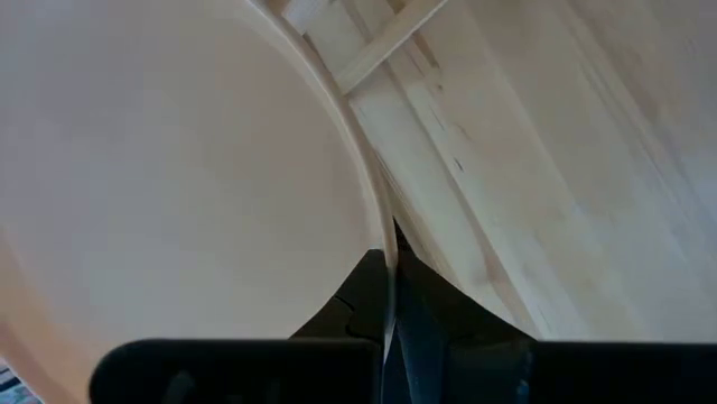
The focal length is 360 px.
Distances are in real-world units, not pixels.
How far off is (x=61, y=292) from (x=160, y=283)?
0.052m

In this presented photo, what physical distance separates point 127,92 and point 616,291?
0.352 metres

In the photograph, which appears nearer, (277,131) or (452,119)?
(277,131)

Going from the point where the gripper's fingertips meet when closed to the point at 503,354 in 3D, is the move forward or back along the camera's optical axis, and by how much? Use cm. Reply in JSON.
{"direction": "back", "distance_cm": 6.6}

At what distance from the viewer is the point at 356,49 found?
0.369 metres

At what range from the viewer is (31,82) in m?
0.129

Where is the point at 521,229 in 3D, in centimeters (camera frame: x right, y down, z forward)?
(14.5, 2.2, 32.6)

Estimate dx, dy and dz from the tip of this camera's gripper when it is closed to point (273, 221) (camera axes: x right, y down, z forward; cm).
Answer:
(-4.0, -1.4, 1.4)

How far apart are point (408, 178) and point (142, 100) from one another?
29.1 cm

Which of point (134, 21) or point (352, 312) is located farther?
point (134, 21)

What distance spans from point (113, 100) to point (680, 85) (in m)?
0.304

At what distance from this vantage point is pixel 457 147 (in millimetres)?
337

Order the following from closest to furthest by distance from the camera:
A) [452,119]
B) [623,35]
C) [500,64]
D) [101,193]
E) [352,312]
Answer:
[352,312], [101,193], [623,35], [500,64], [452,119]

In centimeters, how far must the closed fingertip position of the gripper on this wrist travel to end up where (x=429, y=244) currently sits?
30.1

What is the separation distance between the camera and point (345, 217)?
0.367 ft

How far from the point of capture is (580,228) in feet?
0.959

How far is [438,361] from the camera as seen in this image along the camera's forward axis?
0.064 metres

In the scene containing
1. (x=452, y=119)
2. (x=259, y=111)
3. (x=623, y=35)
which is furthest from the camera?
(x=452, y=119)

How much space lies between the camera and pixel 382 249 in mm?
103

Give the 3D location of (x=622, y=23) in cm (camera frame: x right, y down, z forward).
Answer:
(16.7, -11.6, 22.9)

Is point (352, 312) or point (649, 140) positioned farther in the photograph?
point (649, 140)

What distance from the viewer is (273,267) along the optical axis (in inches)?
5.03

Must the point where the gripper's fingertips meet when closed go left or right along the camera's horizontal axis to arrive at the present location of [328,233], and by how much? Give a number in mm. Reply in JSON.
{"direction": "left", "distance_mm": 20}

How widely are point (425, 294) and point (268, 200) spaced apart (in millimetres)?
67

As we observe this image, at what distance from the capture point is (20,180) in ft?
0.473

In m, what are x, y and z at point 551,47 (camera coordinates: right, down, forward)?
(0.138, -0.113, 0.259)

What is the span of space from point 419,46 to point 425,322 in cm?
30.4
